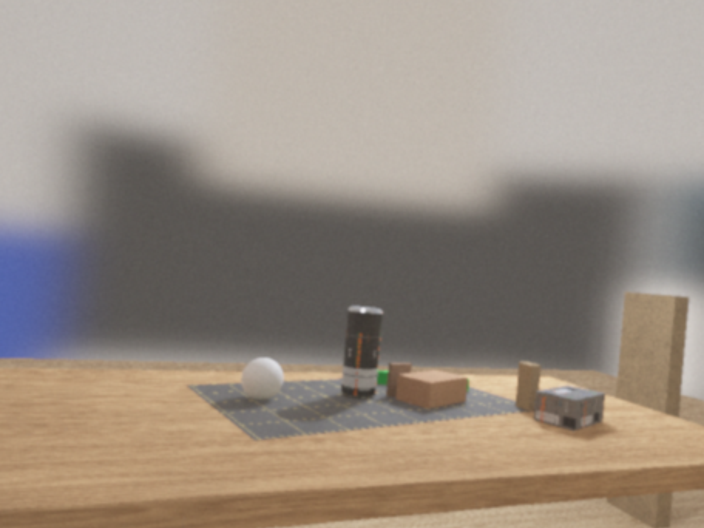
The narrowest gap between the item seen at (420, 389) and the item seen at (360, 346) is 3 centimeters.
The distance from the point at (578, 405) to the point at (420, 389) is 22 centimeters.
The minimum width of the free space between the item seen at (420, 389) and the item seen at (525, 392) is 8 centimeters.
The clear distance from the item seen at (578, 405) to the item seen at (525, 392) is 3 centimeters.
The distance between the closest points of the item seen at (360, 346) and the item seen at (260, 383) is 10 centimeters.
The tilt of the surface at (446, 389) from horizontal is 89°.
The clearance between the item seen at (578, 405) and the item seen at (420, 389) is 12 centimeters.
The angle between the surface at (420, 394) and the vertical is 0°.
